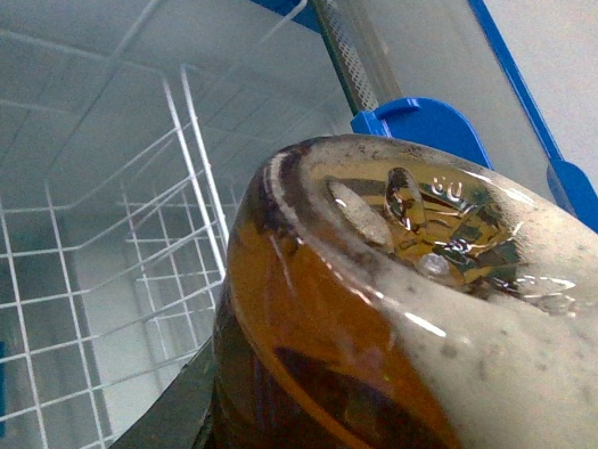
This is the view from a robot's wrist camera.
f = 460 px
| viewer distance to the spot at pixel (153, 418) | 6.8 centimeters |
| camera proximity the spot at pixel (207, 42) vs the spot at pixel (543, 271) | the spot at pixel (543, 271) |
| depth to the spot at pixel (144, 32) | 32.5 centimeters |
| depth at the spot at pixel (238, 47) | 37.2 centimeters |
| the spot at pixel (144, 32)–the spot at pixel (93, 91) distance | 6.9 centimeters |
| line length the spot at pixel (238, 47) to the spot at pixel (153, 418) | 35.2 centimeters |
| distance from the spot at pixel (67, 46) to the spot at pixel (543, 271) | 33.3 centimeters |
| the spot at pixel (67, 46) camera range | 31.1 centimeters |
